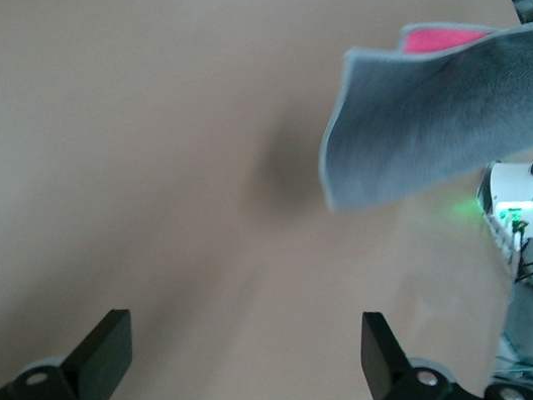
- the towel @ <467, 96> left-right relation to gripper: Right.
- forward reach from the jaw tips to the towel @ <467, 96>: 14.0 cm.
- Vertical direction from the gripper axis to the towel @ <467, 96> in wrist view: Up.
